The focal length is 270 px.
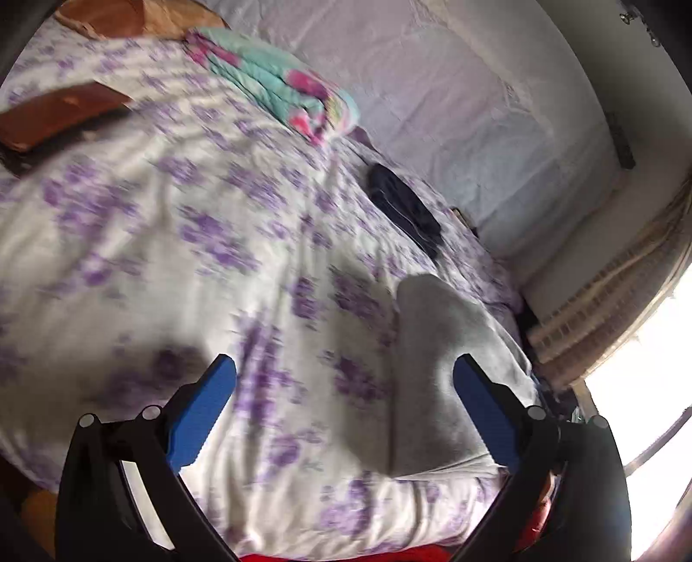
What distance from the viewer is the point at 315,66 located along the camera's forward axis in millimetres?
681

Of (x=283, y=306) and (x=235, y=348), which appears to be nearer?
(x=235, y=348)

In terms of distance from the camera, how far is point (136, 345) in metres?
0.09

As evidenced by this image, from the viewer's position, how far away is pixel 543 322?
81.9cm

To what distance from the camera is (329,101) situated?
0.44m

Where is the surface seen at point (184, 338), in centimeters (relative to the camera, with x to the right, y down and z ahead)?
(-7.8, 2.7, 11.2)

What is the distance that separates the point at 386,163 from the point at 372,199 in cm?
32.5

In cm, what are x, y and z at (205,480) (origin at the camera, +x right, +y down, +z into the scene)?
(-6.5, 9.1, 8.6)

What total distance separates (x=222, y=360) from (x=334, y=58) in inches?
38.17

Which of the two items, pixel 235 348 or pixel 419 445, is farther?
pixel 419 445

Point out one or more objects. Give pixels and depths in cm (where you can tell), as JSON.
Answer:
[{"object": "rolled floral blanket", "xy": [281, 95], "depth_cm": 42.8}, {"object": "folded dark garment", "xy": [406, 212], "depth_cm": 65.3}, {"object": "folded grey sweatpants", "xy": [437, 368], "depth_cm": 19.9}, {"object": "bed", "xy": [142, 242], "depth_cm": 11.8}, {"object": "white lace-covered headboard", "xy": [454, 100]}, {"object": "purple-flowered bedspread", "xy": [242, 303], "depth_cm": 15.5}]

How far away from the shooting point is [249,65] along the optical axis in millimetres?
390

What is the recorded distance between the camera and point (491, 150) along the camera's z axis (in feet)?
2.54

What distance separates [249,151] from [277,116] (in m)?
0.24

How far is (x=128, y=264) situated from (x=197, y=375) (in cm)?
6.9

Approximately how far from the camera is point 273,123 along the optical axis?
16.31 inches

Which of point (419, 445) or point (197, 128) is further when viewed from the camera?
point (197, 128)

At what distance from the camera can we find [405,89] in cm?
71.5
